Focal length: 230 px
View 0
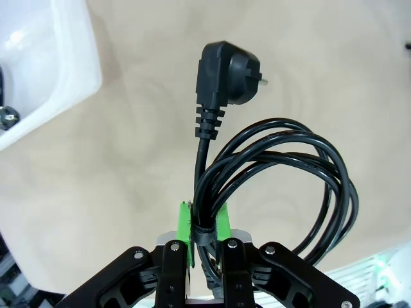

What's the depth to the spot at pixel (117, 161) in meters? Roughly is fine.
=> around 0.31 meters
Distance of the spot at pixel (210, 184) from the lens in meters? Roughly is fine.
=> around 0.13 meters
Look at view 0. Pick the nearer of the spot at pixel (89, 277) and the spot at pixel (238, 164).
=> the spot at pixel (238, 164)
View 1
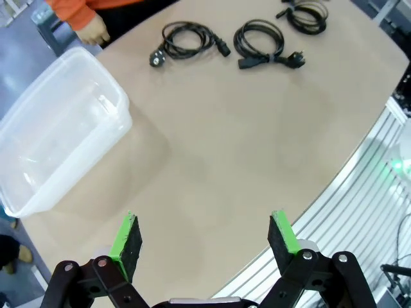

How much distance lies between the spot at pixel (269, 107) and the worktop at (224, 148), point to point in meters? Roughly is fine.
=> around 0.13 meters
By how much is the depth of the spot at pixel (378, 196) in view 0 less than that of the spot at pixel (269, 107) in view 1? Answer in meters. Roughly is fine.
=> 0.17 meters
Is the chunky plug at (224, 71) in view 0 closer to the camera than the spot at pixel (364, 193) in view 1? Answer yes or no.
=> yes
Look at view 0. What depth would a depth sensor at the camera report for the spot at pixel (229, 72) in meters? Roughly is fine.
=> around 0.12 meters
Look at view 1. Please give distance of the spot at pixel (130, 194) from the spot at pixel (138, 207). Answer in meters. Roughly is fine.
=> around 0.03 meters
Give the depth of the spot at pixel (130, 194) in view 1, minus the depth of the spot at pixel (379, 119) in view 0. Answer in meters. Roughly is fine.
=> 0.17 meters
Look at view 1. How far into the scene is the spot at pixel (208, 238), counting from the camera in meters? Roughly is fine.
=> around 0.43 meters
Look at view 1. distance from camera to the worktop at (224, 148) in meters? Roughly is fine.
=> around 0.46 meters
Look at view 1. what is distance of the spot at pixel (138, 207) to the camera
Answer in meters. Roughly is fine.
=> around 0.44 meters
